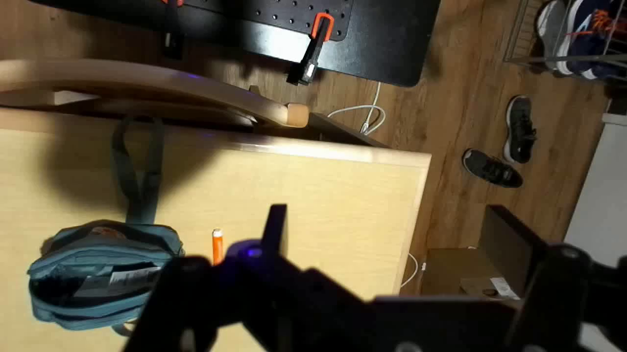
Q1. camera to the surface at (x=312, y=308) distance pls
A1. 8.4 cm.

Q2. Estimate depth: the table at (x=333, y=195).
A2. 66.8 cm.

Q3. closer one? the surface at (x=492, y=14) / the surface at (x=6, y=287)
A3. The surface at (x=6, y=287).

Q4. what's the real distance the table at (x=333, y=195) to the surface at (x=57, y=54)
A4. 102.7 cm.

